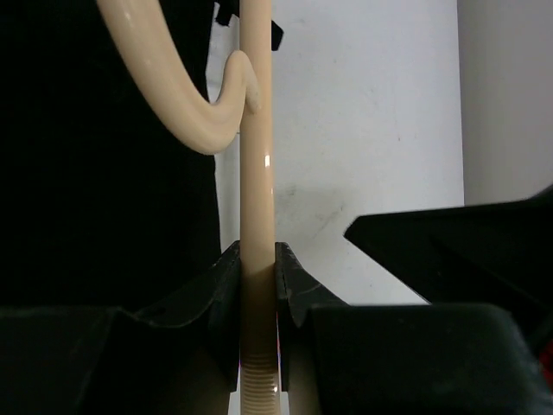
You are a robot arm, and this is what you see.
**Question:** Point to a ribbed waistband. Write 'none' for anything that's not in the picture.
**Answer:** none

**Question:** Where in the image do you see a straight bar, and how far from the camera (in centimetres)? Write 'none' for anything that's not in the picture.
**Answer:** column 257, row 156, 12.8 cm

